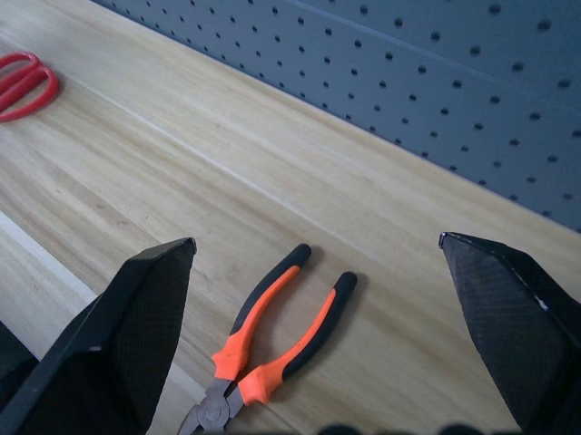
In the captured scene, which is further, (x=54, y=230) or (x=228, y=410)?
(x=54, y=230)

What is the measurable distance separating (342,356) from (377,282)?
5.6cm

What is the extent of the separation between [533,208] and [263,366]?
0.228 meters

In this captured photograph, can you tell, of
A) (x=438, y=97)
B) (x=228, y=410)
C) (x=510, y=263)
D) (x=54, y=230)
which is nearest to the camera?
(x=510, y=263)

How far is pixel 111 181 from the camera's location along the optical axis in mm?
296

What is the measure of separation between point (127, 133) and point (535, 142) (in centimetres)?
31.6

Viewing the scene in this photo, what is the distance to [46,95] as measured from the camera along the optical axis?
13.38 inches

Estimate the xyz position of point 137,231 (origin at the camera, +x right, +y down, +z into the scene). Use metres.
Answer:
(-0.114, 0.011, 0.275)

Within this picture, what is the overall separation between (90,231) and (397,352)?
24.0 centimetres

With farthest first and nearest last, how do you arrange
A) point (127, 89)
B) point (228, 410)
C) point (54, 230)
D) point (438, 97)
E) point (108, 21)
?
point (108, 21) > point (127, 89) > point (54, 230) > point (438, 97) > point (228, 410)

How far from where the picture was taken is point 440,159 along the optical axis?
28.4cm

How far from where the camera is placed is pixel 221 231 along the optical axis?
0.894ft

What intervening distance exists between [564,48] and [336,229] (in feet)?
0.547

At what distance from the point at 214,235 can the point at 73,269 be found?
0.349 ft

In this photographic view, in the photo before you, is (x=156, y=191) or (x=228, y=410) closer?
(x=228, y=410)

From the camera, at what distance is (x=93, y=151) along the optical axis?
0.311 meters

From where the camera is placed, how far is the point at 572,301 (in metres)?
0.065

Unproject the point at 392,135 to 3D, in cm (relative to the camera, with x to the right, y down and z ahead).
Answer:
(8.9, -6.8, 29.6)

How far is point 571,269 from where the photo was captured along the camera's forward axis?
0.252 metres

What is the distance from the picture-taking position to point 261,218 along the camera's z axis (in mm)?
276

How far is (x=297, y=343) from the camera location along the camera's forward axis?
8.64 inches

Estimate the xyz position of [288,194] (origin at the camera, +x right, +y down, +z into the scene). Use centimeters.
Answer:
(0.2, -1.8, 28.5)
